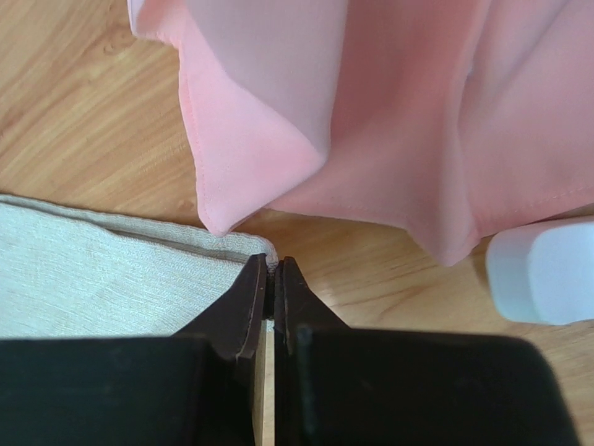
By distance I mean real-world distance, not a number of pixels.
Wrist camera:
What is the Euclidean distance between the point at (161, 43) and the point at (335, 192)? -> About 0.117 metres.
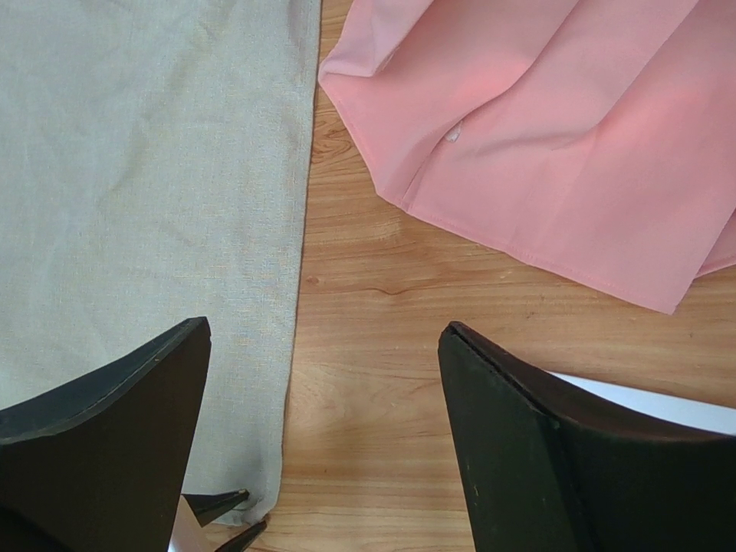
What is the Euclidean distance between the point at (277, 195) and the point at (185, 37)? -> About 0.177 metres.
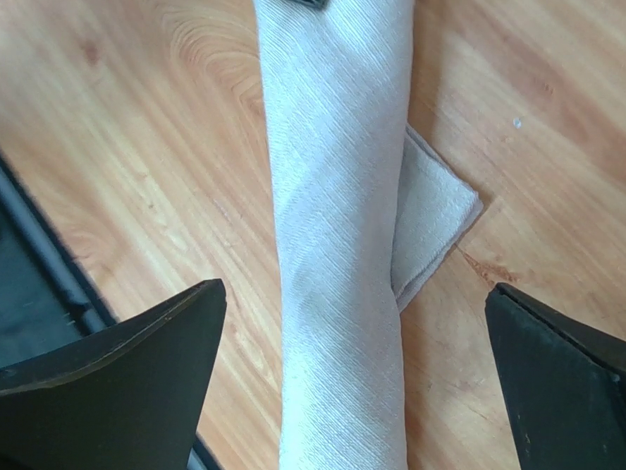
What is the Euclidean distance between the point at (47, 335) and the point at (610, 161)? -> About 0.372 metres.
